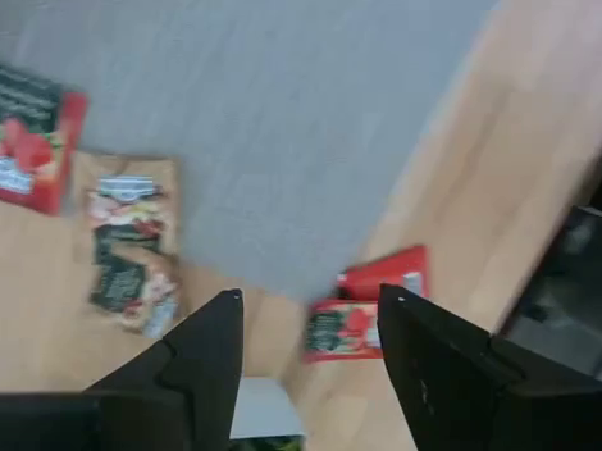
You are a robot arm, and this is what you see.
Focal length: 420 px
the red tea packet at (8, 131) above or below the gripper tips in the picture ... above
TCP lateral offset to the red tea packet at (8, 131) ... 15.9 centimeters left
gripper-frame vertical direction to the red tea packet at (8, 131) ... up
